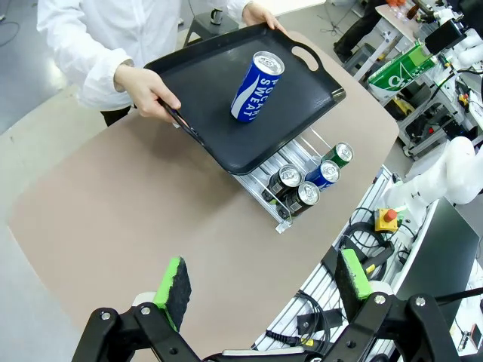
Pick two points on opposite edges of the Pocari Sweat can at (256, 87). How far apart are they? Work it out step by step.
Physical size ≈ 5.0 cm
Edge pixels: (243, 81), (269, 93)
Size in pixels = √((269 − 243)² + (93 − 81)²) = 29 px
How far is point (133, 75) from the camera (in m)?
0.435
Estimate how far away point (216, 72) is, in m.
0.566
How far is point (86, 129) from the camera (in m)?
1.487
